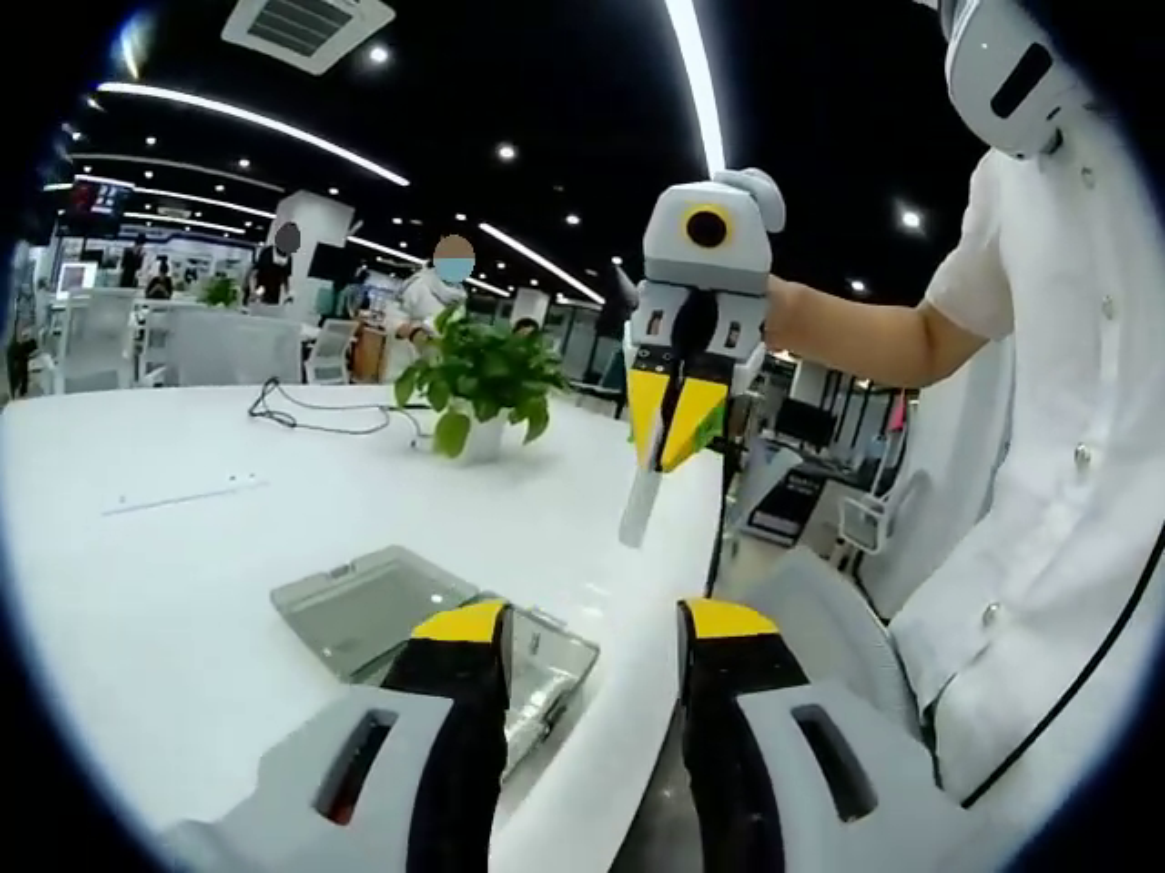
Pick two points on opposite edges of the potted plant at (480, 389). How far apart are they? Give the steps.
True span ≈ 27.0 cm
Edges: (439, 453), (517, 334)
Span in pixels = √((517 − 439)² + (453 − 334)²) = 142 px
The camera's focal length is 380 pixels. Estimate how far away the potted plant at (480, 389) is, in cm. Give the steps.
Distance from the camera = focal length × true span / span in pixels = 380 × 27.0 / 142 = 72.3 cm
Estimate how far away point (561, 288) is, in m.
5.426
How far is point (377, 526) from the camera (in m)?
0.420
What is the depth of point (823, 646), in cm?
21.9
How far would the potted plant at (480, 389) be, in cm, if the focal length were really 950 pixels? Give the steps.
Distance from the camera = focal length × true span / span in pixels = 950 × 27.0 / 142 = 180.6 cm
